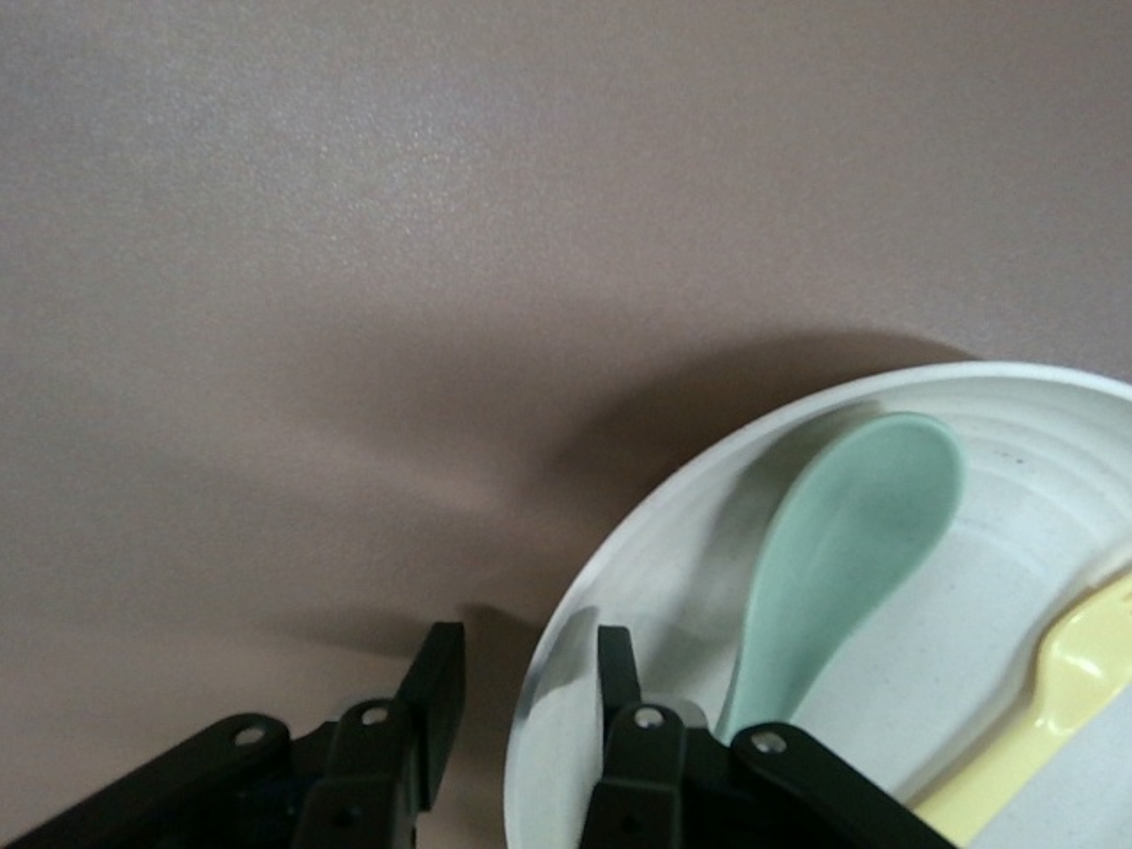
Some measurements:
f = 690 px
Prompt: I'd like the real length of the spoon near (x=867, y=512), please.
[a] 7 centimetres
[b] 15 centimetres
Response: a

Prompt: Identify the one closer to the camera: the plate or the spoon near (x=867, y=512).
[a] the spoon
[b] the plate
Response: a

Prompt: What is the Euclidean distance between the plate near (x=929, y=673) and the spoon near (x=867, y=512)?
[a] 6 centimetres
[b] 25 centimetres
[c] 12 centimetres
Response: a

